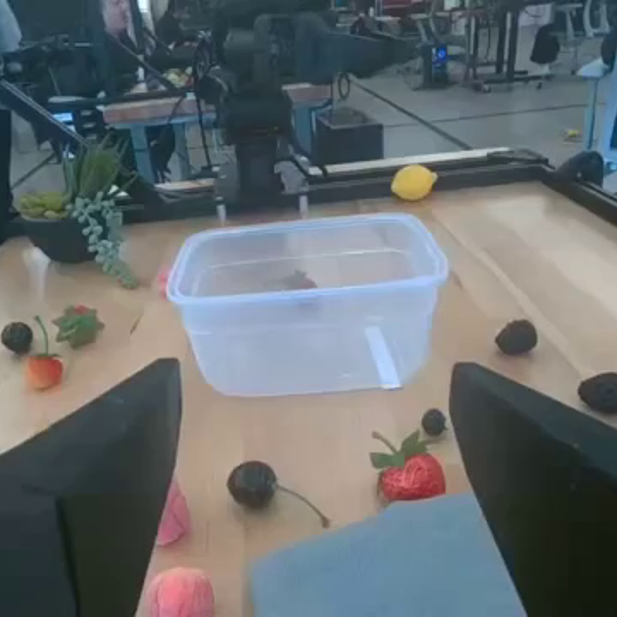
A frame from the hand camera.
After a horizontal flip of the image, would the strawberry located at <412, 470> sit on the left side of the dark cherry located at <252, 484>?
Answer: yes
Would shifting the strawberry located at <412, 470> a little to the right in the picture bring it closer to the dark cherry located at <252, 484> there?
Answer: no
